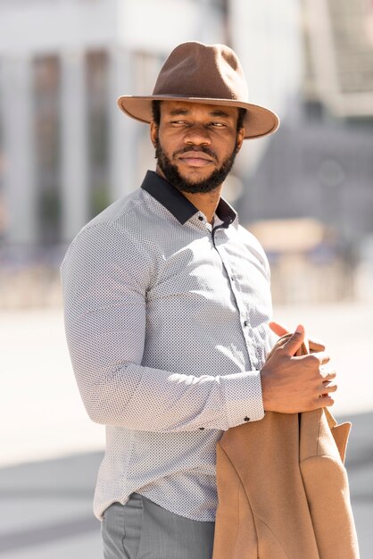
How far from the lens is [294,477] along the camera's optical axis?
103 inches

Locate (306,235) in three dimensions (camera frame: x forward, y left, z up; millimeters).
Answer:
(37875, -3651, 1344)

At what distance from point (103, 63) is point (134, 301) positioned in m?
53.2

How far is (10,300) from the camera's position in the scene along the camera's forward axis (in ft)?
90.3

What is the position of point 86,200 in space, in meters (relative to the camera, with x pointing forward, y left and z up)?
(53.75, 4.33, 3.41)

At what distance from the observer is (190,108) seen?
2.85 meters

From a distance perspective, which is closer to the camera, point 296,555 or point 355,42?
point 296,555

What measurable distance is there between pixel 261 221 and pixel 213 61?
60.3m

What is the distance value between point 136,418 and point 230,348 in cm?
28

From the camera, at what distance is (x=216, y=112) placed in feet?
9.42

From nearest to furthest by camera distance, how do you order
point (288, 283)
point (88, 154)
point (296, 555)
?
point (296, 555), point (288, 283), point (88, 154)

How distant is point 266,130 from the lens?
3111 millimetres

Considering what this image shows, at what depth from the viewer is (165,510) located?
266 cm

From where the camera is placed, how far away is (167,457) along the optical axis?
2.68 metres

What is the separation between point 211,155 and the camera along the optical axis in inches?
111

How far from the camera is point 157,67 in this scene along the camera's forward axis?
5503 centimetres

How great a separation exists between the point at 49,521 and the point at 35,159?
49216mm

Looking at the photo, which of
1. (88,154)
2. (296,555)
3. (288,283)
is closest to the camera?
(296,555)

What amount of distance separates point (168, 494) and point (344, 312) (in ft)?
74.7

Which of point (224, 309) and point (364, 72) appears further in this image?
point (364, 72)

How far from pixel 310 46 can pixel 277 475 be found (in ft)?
206

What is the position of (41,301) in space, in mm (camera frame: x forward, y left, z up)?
(27656, 3221, -486)

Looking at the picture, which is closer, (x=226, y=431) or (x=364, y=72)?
(x=226, y=431)
